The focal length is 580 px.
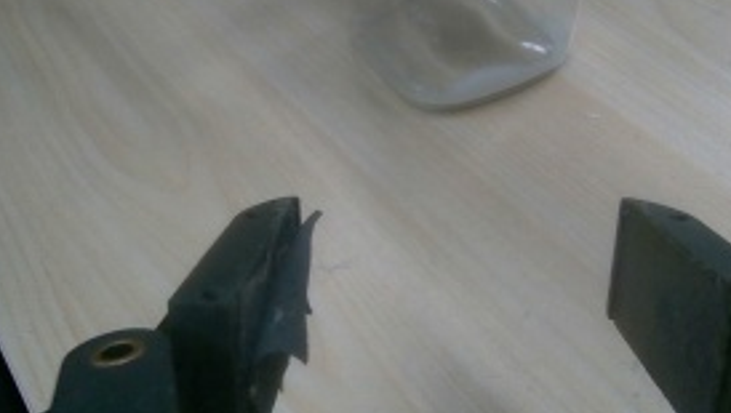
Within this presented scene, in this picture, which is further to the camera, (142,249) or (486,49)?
(486,49)

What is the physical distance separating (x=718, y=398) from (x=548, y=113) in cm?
13.8

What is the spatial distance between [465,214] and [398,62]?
0.235ft

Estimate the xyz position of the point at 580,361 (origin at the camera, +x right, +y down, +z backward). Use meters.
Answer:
(0.055, 0.040, -0.145)

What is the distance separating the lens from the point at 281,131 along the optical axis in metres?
0.198

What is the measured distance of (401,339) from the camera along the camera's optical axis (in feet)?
0.501

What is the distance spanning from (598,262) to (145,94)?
16.5 cm

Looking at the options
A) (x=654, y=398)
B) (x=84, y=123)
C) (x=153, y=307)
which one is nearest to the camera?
(x=654, y=398)

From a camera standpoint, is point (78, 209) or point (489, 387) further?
point (78, 209)

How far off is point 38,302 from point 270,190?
7.1 centimetres

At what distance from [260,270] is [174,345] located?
0.048 feet

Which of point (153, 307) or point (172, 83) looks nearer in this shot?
point (153, 307)

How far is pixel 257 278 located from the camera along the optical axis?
0.076 m

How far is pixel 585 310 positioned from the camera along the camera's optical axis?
0.502 ft

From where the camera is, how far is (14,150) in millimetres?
203

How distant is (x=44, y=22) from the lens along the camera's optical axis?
0.799 feet

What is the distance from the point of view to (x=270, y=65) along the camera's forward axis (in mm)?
218

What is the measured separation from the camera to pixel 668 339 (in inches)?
3.28

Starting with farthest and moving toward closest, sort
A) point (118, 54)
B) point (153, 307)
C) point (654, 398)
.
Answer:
point (118, 54), point (153, 307), point (654, 398)

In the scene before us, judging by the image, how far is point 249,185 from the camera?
0.186m

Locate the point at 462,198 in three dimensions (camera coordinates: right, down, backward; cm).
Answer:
(3.0, -0.2, -17.7)

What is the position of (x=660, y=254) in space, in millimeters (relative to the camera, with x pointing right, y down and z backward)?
(45, 7, -86)

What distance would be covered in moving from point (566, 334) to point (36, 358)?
0.458 ft
